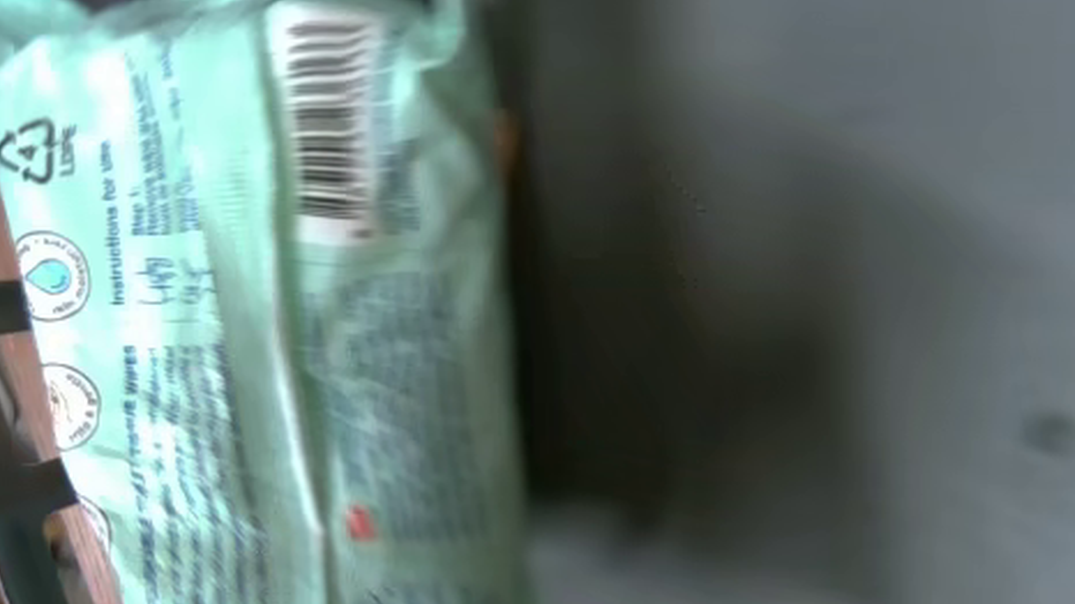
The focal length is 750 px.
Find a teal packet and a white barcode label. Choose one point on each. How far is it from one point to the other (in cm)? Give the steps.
Teal packet: pixel (247, 171), depth: about 9.8 cm
White barcode label: pixel (324, 40), depth: about 9.5 cm
Difference in the image plane: about 1.9 cm
Depth difference = 9.8 - 9.5 = 0.3 cm
Distance = sqrt(difference in the image plane^2 + depth difference^2) = sqrt(1.9^2 + 0.3^2) = 1.9 cm
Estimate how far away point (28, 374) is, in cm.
14.3
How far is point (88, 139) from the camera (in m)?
0.102
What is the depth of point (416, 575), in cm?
10.6
